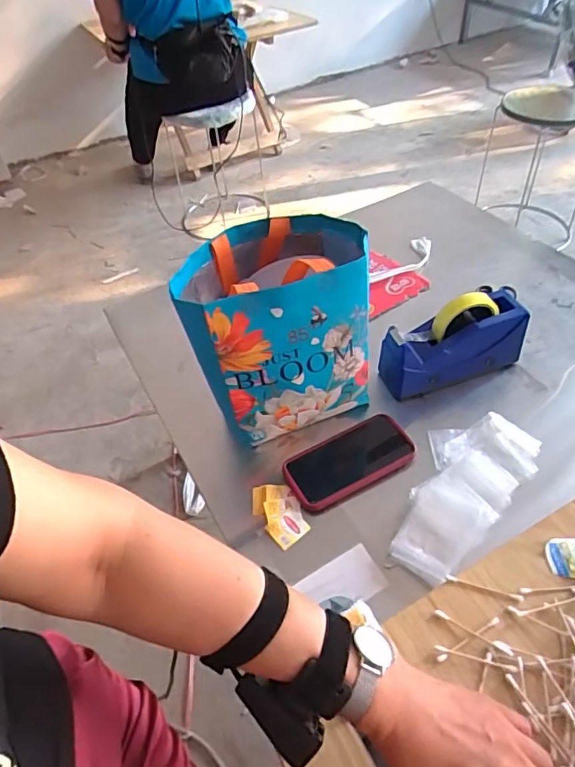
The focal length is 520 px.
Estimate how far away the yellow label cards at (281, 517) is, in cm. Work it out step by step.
Opposite edges: (257, 486), (298, 541)
Actual size ≈ 8.6 cm
Size in pixels = sqrt((298 - 257)^2 + (541 - 486)^2) = 69 px
Distance = focal length * actual size / size in pixels = 520 * 8.6 / 69 = 64.8 cm
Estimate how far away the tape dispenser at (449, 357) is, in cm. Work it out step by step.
Opposite edges: (379, 377), (529, 312)
Actual size ≈ 23.7 cm
Size in pixels = sqrt((529 - 379)^2 + (377 - 312)^2) = 163 px
Distance = focal length * actual size / size in pixels = 520 * 23.7 / 163 = 75.6 cm
